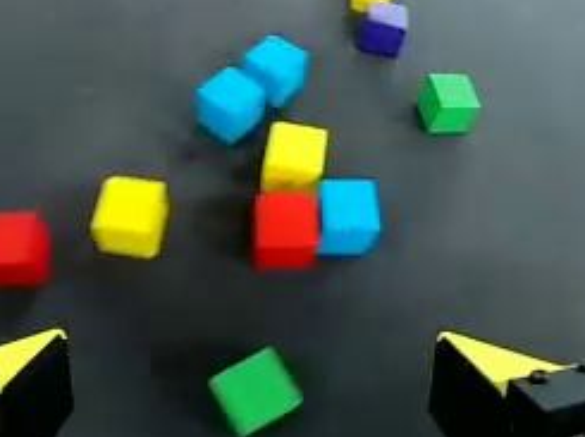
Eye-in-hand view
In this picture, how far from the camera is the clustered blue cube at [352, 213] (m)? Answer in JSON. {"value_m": 0.260}
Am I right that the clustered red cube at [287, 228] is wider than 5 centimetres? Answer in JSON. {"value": false}
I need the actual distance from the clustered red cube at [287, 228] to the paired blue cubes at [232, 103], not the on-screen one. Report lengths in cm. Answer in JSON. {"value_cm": 8.7}
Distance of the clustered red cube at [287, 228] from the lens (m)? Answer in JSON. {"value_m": 0.254}
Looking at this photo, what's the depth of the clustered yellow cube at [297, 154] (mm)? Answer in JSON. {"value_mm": 281}
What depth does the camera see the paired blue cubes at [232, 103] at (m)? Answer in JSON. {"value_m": 0.300}
